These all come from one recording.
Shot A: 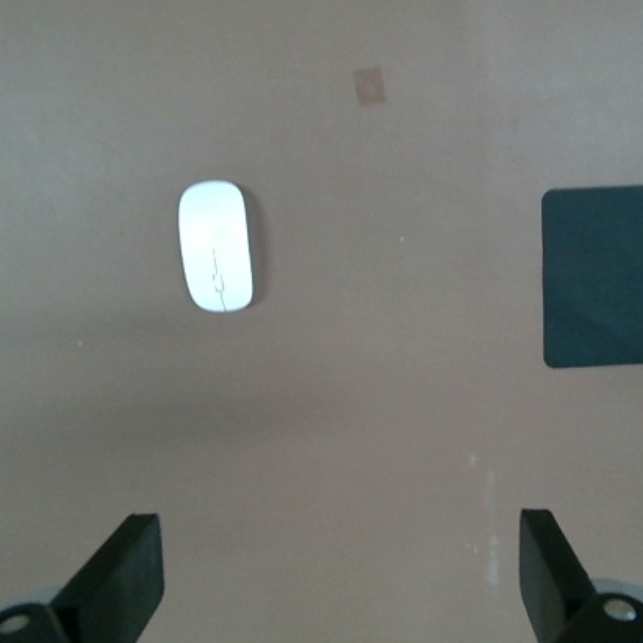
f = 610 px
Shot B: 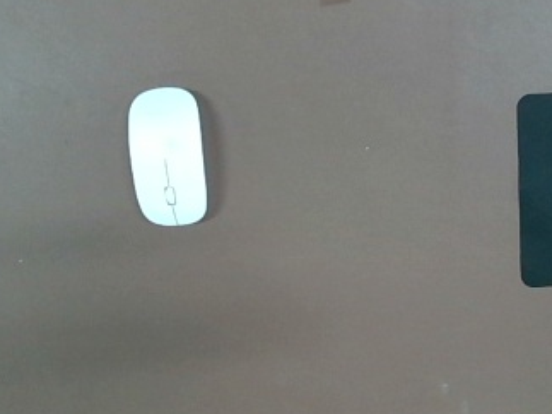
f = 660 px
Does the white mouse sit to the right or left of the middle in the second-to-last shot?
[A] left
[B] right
[A] left

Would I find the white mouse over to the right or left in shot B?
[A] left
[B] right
[A] left

